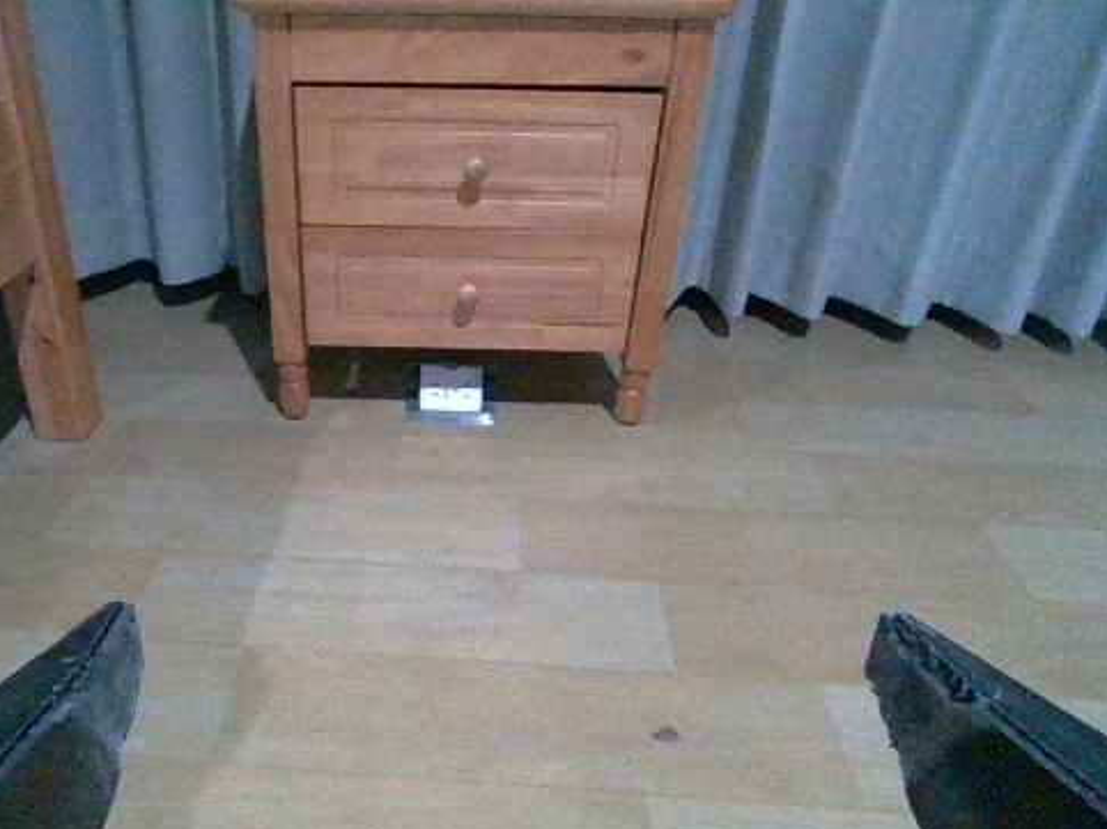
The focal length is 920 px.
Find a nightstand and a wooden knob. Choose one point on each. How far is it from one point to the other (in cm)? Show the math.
Nightstand: at (478, 134), depth ≈ 91.0 cm
Wooden knob: at (469, 295), depth ≈ 99.2 cm
Gap across the image ≈ 14.7 cm
Depth gap = 99.2 - 91.0 = 8.2 cm
Distance = √(gap across the image² + depth gap²) = √(14.7² + 8.2²) = 16.8 cm
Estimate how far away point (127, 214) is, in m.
1.31
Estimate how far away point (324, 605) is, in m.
0.87
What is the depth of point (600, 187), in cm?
93.1
